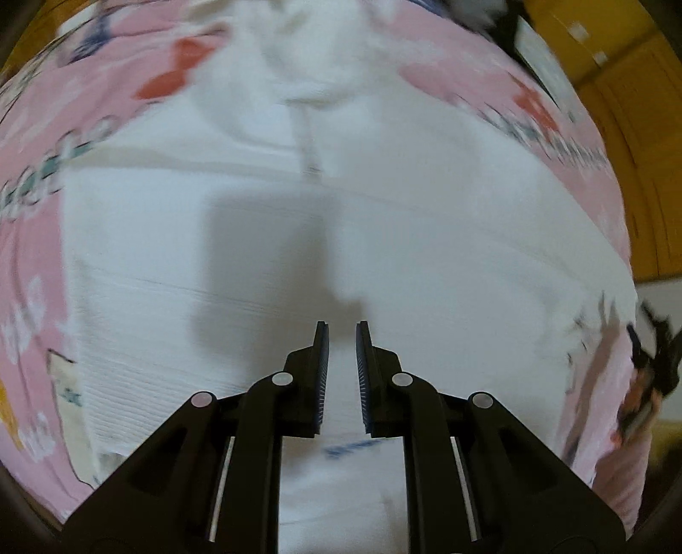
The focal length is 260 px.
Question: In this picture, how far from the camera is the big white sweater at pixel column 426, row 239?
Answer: 0.20 metres

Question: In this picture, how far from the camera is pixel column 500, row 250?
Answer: 0.22 metres

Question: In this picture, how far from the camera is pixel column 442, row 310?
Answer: 0.19 metres

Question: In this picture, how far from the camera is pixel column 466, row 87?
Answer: 0.26 metres

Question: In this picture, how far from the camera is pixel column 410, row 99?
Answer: 0.22 metres

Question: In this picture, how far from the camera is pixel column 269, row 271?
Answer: 0.17 metres

